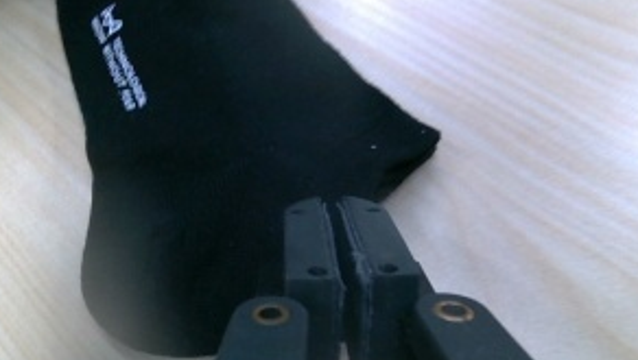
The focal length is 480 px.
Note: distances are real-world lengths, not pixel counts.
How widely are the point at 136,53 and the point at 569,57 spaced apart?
149mm

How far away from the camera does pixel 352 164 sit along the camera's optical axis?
13.1 centimetres

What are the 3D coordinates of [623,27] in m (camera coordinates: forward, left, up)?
(0.177, -0.107, 0.054)

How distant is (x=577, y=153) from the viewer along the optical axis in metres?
0.147

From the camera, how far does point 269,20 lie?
0.176 meters

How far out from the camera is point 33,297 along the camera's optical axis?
0.395ft

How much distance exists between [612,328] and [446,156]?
6.2cm

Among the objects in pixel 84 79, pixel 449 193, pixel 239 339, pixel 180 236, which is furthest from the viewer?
pixel 84 79

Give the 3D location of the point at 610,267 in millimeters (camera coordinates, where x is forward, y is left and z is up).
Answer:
(127, -76, -23)

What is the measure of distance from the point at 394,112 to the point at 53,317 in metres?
0.112

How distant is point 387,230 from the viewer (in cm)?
8.5

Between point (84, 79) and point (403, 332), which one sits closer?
point (403, 332)

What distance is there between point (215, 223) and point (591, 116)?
0.396ft

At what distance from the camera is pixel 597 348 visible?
0.378 ft

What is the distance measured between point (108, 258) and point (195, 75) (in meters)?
0.073

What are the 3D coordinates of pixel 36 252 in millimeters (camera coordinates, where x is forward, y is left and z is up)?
(128, 80, -20)

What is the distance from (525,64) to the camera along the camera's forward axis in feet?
0.548

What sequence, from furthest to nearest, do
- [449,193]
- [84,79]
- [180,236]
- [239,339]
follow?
[84,79]
[449,193]
[180,236]
[239,339]

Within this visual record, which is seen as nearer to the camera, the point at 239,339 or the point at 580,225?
the point at 239,339

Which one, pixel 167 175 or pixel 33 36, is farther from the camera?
pixel 33 36

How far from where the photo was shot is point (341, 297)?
0.074 m

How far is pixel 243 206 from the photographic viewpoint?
4.74 inches

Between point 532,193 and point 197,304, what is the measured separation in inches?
3.85
